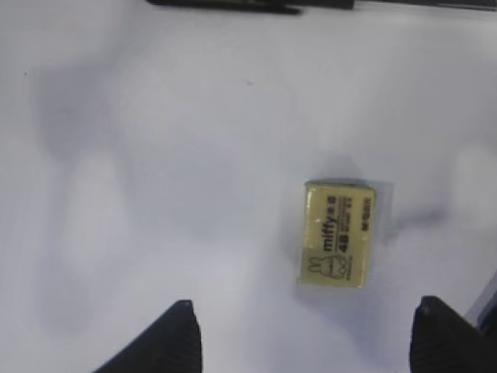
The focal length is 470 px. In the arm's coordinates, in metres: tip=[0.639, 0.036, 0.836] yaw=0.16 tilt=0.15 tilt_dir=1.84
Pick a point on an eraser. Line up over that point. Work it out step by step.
Eraser: at (335, 232)
Where the gripper would land: (303, 268)
Offset right in the image ~ 0.010 m
Offset up in the image ~ 0.012 m
Image right, in the arm's axes = (cos(yaw), sin(yaw)) = (cos(0.16), sin(0.16)) = (0.987, 0.159)
Image up, in the arm's axes = (-sin(yaw), cos(yaw)) = (-0.159, 0.987)
Move = offset right * image right + offset up * image up = 0.010 * (0.987, 0.159) + 0.012 * (-0.159, 0.987) = (0.008, 0.013) m
Goal = tip + move = (0.639, 0.036) + (0.008, 0.013) = (0.647, 0.049) m
Length of the move = sqrt(0.008**2 + 0.013**2) = 0.015 m
Lined up to begin with (within 0.02 m)? 0.015 < 0.02, so yes
